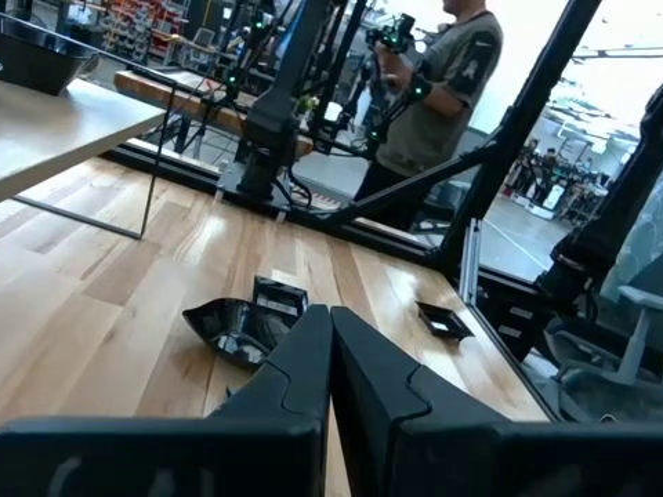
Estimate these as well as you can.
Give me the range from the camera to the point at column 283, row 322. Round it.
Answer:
Roughly 0.41 metres.
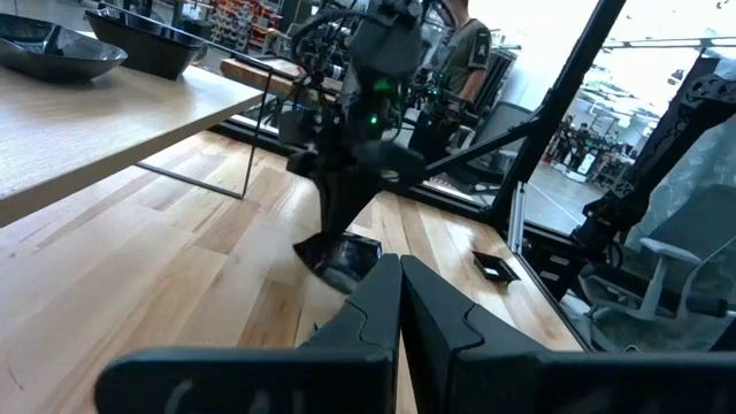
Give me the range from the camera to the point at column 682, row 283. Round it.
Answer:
Roughly 2.01 metres.
